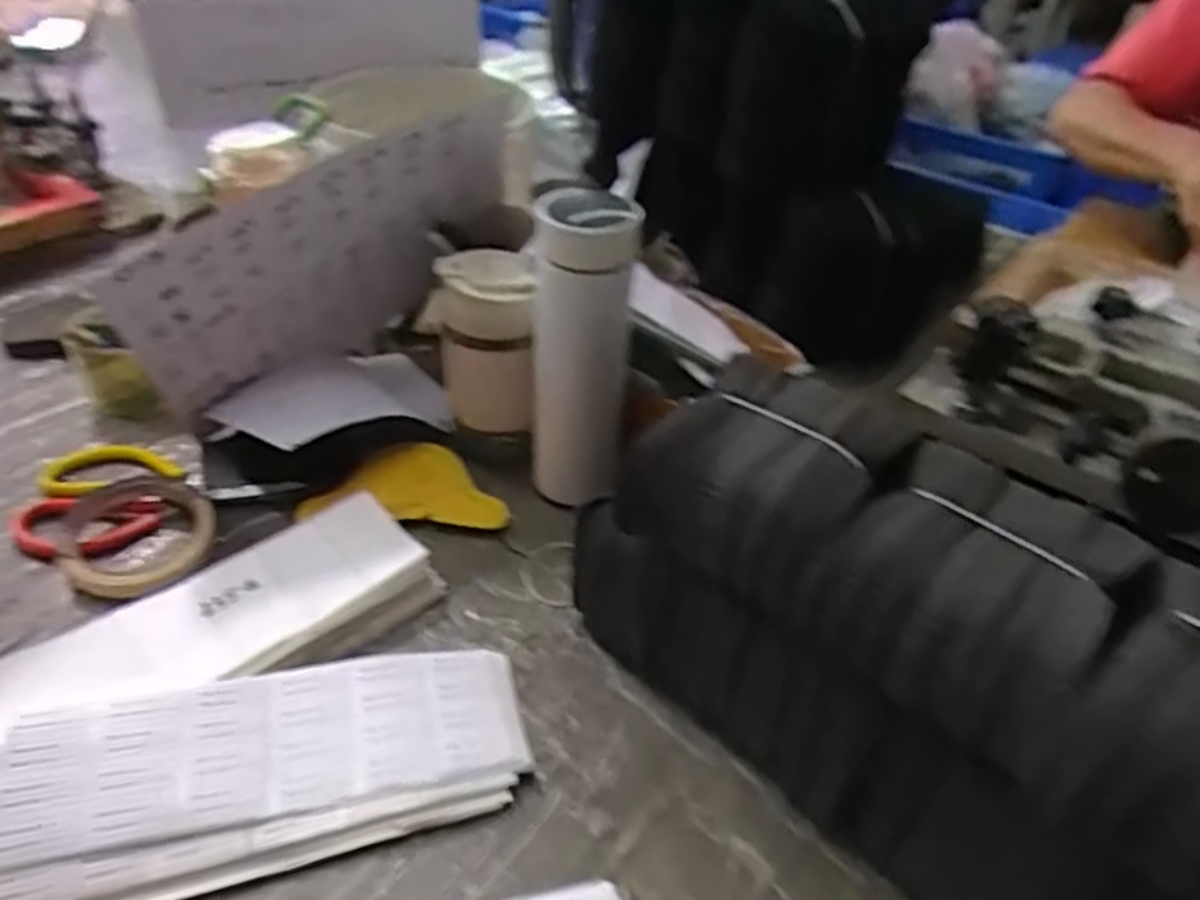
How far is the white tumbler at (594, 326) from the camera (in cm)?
59.1
